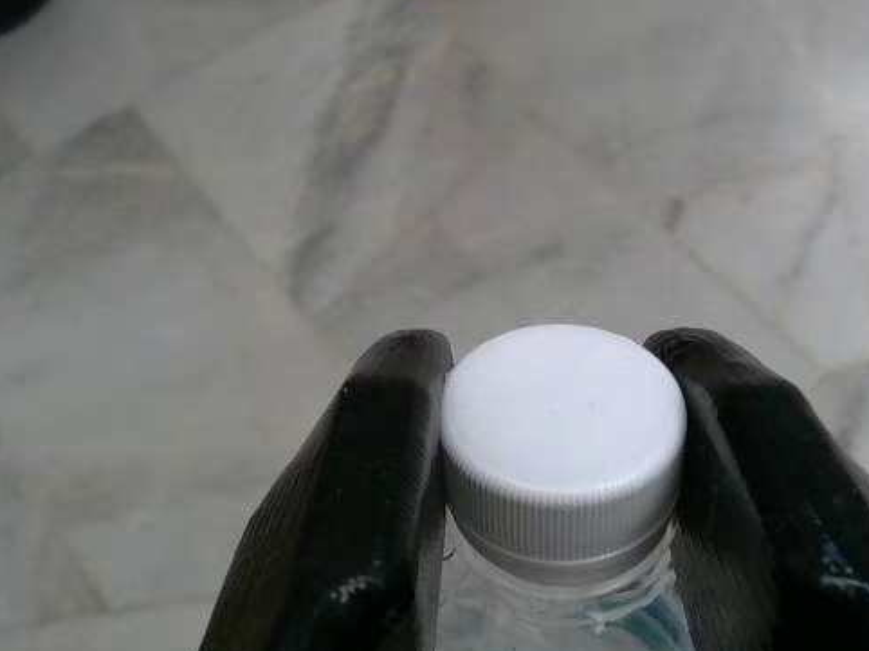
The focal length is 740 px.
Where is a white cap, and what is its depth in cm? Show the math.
Position in the image: (565, 417)
Edge pixels: (563, 325), (563, 583)
Size in the image = 583 − 325 = 258 px
Real size ≈ 3.0 cm
Distance from the camera = focal length × real size / size in the image = 740 × 3.0 / 258 = 8.6 cm
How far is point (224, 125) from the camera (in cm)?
86.6
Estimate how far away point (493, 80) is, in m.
0.833
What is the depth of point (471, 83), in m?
0.834
